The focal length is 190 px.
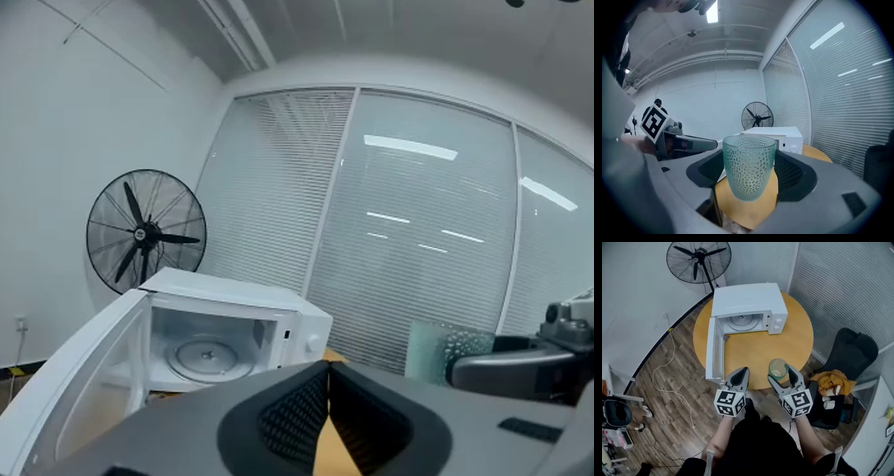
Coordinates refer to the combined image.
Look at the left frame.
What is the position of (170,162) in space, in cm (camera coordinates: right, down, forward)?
(-95.3, -59.0, 134.2)

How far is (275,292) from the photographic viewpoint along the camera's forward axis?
621 millimetres

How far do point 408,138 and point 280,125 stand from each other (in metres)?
0.87

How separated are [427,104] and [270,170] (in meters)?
1.13

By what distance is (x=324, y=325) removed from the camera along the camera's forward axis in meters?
0.46

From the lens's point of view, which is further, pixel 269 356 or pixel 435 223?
pixel 435 223

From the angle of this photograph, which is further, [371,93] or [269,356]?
[371,93]

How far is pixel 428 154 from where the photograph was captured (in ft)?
3.03

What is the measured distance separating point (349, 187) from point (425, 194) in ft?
1.35

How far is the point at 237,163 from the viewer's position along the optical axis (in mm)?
1404

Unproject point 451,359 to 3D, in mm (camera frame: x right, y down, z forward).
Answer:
(104, 80, 87)

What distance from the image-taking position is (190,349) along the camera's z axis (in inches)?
18.65

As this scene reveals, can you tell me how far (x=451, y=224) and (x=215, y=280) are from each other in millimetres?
1083

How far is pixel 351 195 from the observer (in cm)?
103.8

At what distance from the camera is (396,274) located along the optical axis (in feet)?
2.84

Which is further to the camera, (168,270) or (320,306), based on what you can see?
(320,306)

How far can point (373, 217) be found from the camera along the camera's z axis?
97.1 cm
